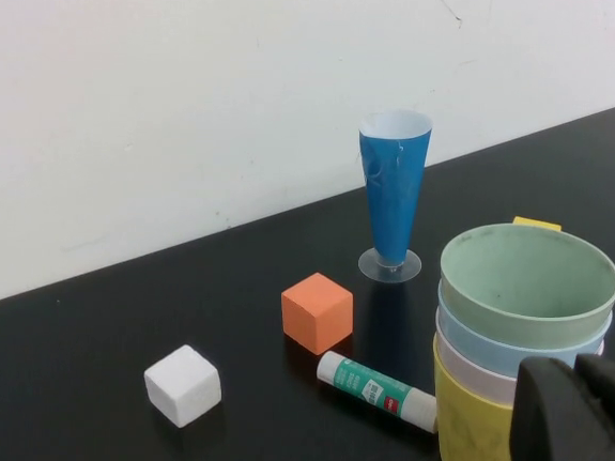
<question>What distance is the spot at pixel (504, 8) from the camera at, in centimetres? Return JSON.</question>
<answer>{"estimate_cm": 69.1}</answer>
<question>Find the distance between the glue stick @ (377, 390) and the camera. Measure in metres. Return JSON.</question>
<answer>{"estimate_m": 0.396}</answer>
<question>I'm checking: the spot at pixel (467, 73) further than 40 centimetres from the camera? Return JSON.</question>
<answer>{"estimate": true}</answer>
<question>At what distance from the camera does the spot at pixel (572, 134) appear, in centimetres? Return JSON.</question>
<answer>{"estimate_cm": 80.1}</answer>
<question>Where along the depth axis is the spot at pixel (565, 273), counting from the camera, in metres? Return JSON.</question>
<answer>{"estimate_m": 0.322}</answer>
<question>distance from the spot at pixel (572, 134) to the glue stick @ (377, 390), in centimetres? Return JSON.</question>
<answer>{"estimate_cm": 53.9}</answer>
